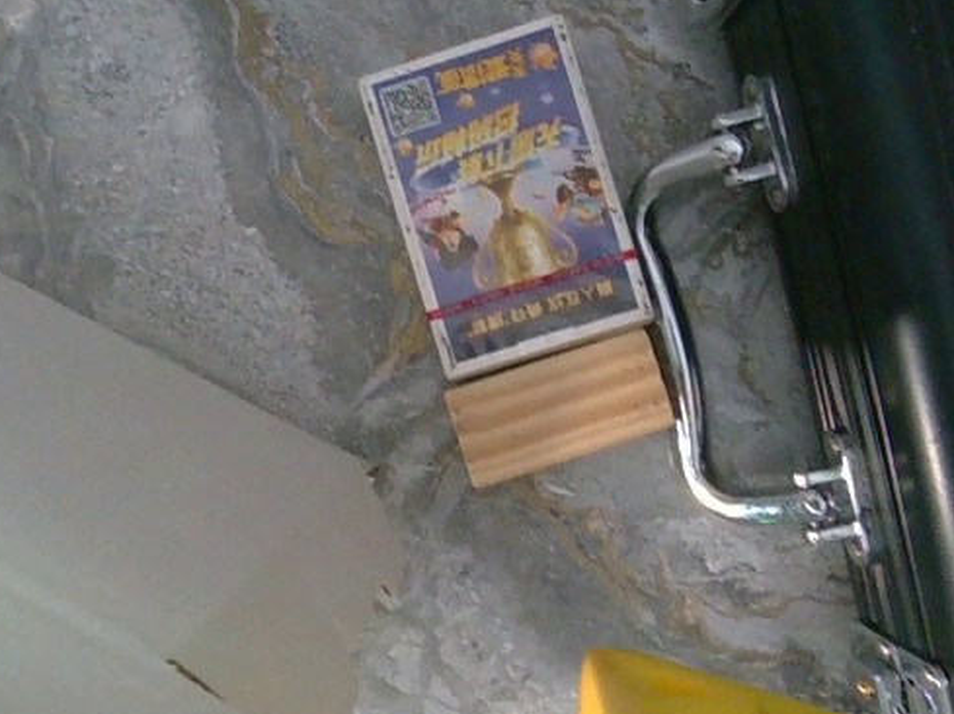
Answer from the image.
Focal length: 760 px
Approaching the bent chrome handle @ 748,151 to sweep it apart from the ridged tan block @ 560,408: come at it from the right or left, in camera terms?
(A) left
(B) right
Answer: (A) left
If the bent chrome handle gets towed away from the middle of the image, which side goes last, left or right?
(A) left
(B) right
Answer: (A) left
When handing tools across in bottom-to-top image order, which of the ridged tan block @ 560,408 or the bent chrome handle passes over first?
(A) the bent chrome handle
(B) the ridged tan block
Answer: (B) the ridged tan block
